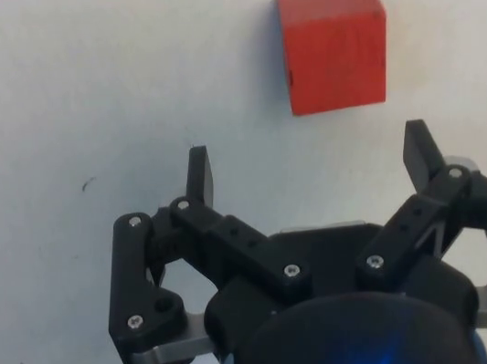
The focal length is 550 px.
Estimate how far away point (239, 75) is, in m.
0.336
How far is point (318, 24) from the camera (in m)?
0.266
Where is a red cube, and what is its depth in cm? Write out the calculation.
Location: (333, 51)
Opposite edges: (285, 55), (386, 43)
Size in the image = sqrt((386 - 285)^2 + (55 - 43)^2) = 102 px
True size: about 4.8 cm
Distance = focal length * true size / size in the image = 550 * 4.8 / 102 = 25.9 cm
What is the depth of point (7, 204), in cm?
39.4
